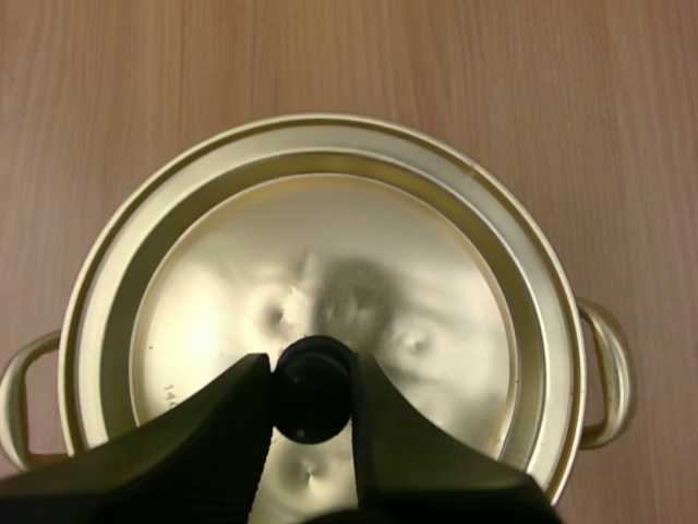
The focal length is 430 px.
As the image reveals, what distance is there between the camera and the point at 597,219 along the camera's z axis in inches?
9.06

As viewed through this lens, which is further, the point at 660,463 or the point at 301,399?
the point at 660,463

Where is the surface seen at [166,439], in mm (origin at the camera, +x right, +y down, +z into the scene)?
(-31, 29, 69)

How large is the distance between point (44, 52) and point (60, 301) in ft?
0.507

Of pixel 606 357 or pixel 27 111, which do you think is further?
pixel 27 111

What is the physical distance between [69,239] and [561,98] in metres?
0.294

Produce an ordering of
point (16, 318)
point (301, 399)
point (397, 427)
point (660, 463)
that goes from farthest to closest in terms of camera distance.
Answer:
1. point (16, 318)
2. point (660, 463)
3. point (301, 399)
4. point (397, 427)

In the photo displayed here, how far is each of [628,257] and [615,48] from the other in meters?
0.120

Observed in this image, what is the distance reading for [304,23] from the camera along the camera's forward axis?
251 mm

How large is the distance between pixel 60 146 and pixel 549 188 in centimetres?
28.6

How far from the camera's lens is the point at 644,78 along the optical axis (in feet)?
0.777

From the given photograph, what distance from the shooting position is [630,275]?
8.90 inches

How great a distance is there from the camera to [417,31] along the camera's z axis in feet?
0.810

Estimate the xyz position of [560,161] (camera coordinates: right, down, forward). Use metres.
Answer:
(0.113, -0.056, 0.234)

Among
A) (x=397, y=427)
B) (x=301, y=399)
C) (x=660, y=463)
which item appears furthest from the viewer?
(x=660, y=463)

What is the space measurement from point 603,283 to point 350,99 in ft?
0.567

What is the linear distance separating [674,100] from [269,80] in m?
0.230

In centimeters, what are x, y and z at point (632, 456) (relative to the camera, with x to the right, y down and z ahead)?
(14.2, 10.1, 21.7)

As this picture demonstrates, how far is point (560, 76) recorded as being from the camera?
0.785 feet

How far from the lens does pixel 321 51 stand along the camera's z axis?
0.249m

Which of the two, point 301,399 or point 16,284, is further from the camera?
point 16,284

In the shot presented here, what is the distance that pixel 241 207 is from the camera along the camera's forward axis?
159 millimetres

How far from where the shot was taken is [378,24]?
24.9 centimetres
